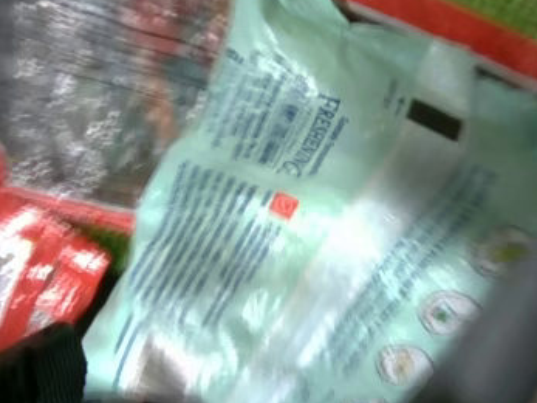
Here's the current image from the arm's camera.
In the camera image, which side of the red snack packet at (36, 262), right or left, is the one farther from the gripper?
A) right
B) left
B
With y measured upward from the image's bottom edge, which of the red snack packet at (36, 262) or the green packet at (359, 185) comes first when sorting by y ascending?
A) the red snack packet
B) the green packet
A
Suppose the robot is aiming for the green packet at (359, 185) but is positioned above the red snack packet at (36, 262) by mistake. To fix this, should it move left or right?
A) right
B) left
A
